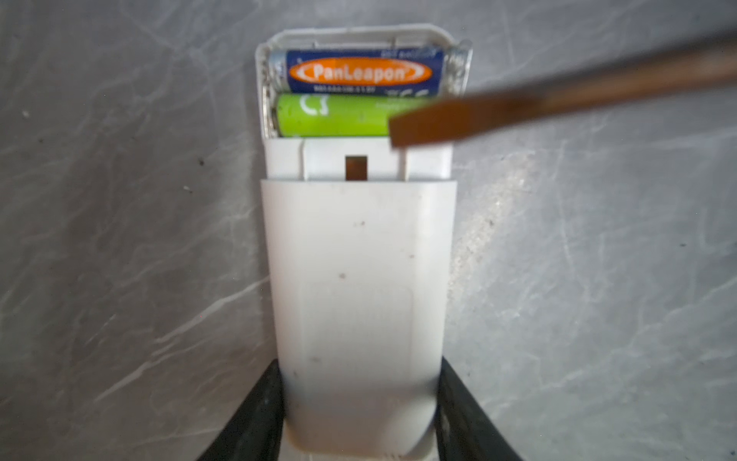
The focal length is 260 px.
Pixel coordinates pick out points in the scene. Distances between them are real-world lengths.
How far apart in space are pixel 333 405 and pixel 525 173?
93mm

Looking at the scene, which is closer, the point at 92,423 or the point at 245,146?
the point at 245,146

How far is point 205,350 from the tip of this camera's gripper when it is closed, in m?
0.060

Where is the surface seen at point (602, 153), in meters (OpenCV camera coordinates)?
(0.077, -0.021, 0.081)

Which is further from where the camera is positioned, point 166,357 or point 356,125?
point 166,357

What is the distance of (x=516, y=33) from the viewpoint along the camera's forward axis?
0.074 metres

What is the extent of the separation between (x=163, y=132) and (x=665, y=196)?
0.163 meters

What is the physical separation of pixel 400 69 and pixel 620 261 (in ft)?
0.322

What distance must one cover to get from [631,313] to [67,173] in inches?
7.96

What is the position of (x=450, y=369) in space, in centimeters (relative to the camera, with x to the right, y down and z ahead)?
(3.1, 4.5, 8.7)

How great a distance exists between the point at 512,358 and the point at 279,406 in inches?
3.41

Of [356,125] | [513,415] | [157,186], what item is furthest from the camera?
[513,415]

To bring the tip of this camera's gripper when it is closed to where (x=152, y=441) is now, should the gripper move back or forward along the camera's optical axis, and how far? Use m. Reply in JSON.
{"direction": "forward", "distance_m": 0.018}

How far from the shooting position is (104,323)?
0.098m

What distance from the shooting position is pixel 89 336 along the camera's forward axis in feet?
0.327

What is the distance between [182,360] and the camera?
0.102m

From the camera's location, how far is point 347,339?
0.076 metres

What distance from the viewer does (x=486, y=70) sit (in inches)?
3.00

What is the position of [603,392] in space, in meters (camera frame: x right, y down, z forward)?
(0.098, 0.062, 0.103)

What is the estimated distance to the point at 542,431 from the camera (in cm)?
10.8

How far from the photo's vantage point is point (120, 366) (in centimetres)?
10.3

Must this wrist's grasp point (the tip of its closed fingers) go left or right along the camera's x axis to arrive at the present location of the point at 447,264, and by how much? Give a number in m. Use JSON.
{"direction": "right", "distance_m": 0.026}

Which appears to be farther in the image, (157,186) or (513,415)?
(513,415)

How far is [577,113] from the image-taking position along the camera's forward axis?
78mm

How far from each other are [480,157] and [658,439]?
13.8 cm

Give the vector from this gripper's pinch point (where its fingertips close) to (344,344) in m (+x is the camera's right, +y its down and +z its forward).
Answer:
(-0.004, -0.018, -0.018)

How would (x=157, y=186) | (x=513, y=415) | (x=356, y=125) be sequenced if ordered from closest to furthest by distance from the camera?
(x=356, y=125), (x=157, y=186), (x=513, y=415)
